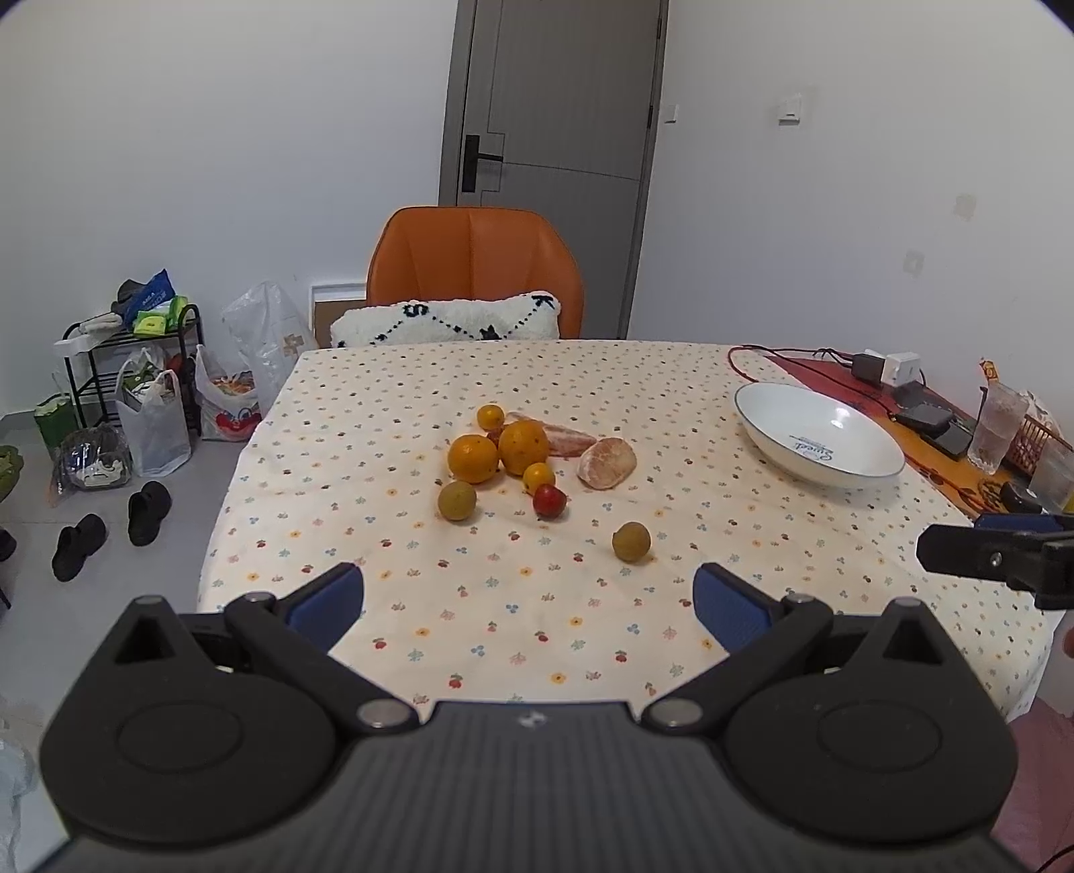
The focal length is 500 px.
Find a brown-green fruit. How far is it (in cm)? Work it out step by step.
Location: (631, 540)
Endpoints: (617, 556), (646, 528)
Size in the image = √((646 − 617)² + (556 − 528)²) = 40 px
Physical size ≈ 2.7 cm
Depth = focal length × physical size / size in the image = 500 × 2.7 / 40 = 33.8 cm
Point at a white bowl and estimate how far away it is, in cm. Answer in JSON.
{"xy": [822, 440], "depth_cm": 50.6}
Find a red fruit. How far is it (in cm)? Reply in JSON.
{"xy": [550, 501], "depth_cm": 35.2}
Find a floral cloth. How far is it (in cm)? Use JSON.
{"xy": [505, 604], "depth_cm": 28.4}
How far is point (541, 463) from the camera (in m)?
0.387
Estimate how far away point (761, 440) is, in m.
0.440
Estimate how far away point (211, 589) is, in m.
0.255
